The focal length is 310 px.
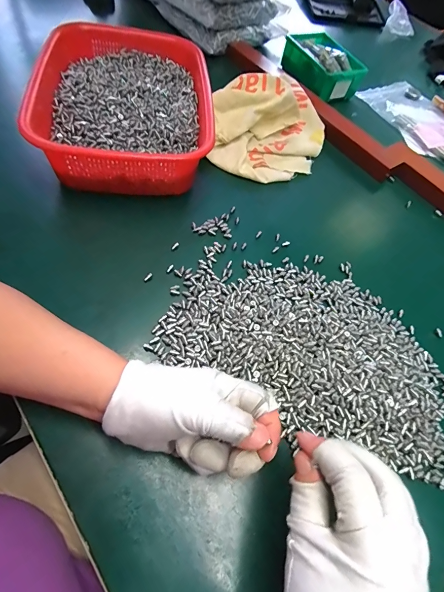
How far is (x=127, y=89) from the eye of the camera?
1.341 ft

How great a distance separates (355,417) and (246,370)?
0.106 m

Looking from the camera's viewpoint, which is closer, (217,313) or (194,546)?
(194,546)

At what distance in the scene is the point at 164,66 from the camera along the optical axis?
471mm

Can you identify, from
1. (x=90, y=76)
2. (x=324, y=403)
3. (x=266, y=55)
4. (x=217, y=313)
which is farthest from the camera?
(x=266, y=55)

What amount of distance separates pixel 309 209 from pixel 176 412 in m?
0.335

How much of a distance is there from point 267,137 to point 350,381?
15.16 inches

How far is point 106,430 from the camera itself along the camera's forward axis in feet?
0.696

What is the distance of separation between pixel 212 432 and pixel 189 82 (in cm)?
48.4

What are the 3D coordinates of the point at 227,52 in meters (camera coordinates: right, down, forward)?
(0.012, -0.491, 0.624)

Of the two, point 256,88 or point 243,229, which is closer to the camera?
point 243,229

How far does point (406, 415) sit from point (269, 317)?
15.3cm

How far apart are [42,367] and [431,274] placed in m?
0.440

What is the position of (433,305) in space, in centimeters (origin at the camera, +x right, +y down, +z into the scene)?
(25.2, 1.1, 37.0)

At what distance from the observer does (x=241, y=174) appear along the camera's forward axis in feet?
1.412

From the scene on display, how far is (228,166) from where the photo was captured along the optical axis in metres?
0.436

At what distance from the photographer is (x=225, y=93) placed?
0.442m

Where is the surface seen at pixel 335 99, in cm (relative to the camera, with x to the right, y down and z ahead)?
(21.4, -37.1, 58.3)

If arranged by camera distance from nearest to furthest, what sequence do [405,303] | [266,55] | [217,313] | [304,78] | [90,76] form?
[217,313] → [405,303] → [90,76] → [304,78] → [266,55]

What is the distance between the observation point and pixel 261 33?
0.632m

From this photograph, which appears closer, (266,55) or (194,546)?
(194,546)

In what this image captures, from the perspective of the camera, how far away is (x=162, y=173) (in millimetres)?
354

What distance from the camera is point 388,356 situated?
0.320 metres
